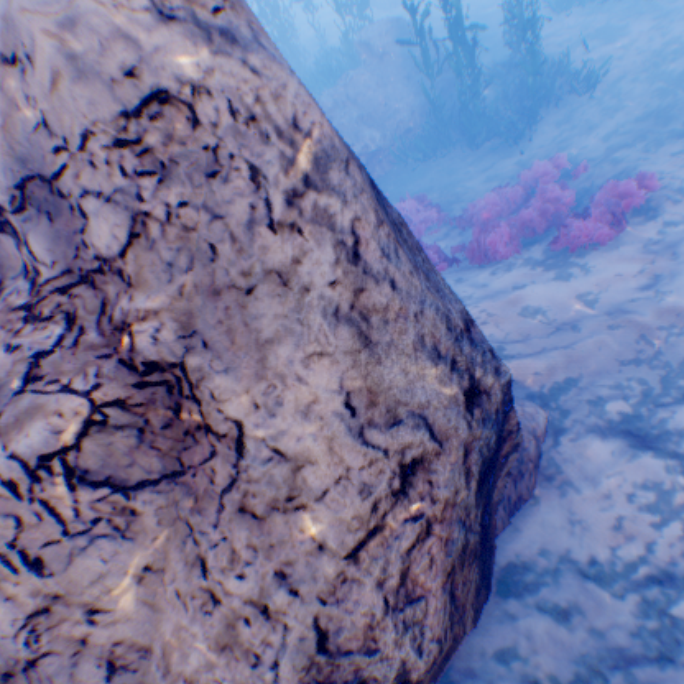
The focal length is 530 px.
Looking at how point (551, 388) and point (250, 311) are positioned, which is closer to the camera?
point (250, 311)

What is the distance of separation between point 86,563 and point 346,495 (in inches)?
57.4

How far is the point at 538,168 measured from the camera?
12.5 metres

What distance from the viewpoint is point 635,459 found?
224 inches

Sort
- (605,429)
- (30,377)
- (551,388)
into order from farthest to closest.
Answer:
(551,388), (605,429), (30,377)

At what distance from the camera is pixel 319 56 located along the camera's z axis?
2637 centimetres

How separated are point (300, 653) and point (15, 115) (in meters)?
3.24

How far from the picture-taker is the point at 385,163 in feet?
57.7

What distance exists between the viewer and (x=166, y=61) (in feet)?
8.89

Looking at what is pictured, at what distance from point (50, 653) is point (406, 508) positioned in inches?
80.6

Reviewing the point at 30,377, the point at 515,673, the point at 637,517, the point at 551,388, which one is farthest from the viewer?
the point at 551,388

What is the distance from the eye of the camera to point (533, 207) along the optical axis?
1066 centimetres

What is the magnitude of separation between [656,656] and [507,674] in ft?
4.22

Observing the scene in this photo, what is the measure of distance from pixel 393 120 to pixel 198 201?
16479 millimetres

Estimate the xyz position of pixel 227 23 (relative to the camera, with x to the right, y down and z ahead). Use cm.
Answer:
(-55, -157, 271)

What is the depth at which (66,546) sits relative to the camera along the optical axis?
9.61 ft

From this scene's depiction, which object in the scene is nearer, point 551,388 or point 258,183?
point 258,183

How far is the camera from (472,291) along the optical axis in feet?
29.6

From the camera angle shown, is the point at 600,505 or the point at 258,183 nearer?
the point at 258,183

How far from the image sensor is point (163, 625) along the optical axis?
3.06m

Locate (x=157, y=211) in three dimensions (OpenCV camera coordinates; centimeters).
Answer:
(-93, -67, 282)

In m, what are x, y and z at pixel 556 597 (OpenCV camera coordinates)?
(1.91, 2.26, 4.43)

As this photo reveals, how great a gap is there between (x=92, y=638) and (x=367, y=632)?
1.51 m
